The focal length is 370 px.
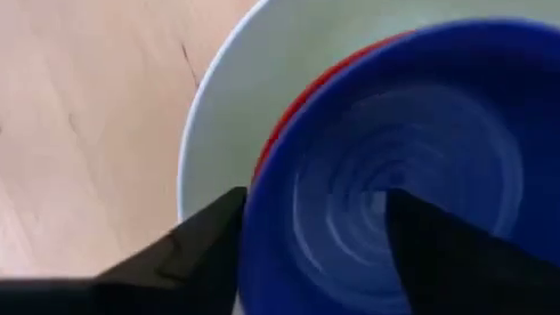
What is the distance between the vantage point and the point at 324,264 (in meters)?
0.130

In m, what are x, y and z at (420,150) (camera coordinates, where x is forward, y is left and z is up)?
(0.128, -0.049, 0.003)

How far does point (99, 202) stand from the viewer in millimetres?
175

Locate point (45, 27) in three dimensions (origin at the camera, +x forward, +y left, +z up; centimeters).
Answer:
(15.7, 10.1, 5.6)

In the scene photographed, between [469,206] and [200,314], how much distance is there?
10.6 centimetres

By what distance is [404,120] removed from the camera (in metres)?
0.124

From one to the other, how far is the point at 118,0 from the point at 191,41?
0.035m

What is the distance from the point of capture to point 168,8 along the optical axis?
5.90 inches

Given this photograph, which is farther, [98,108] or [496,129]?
[98,108]

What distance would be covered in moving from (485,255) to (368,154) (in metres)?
0.064

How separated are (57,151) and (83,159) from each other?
1.3 centimetres

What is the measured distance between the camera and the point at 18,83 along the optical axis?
0.165 metres

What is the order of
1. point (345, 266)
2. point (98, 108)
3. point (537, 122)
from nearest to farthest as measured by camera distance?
point (537, 122) < point (345, 266) < point (98, 108)

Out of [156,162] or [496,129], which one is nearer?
[496,129]

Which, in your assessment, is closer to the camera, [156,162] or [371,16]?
[371,16]

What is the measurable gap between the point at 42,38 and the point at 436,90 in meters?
0.161

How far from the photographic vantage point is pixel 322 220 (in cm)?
13.0

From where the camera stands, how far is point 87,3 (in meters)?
0.153

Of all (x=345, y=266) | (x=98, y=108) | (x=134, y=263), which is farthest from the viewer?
(x=98, y=108)

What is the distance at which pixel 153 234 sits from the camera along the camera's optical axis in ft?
0.578

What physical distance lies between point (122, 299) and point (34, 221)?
175mm

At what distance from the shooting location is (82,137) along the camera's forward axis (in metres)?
0.168

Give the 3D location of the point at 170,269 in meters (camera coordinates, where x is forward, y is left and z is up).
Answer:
(0.061, 0.018, -0.018)
